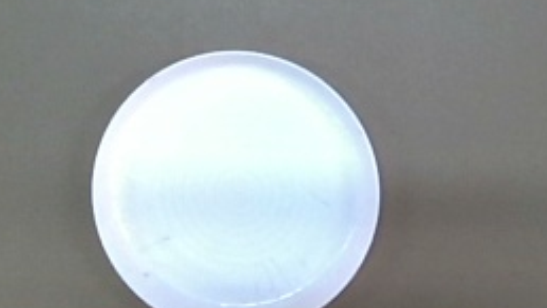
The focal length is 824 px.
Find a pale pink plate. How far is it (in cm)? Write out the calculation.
Pixel: (236, 190)
Opposite edges: (92, 193), (380, 193)
Size in pixels = 380 − 92 = 288 px
Real size ≈ 18.6 cm
Depth = focal length × real size / size in pixels = 824 × 18.6 / 288 = 53.2 cm
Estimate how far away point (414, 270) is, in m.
0.553
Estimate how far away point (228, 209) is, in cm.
54.2
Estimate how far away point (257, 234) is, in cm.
54.4
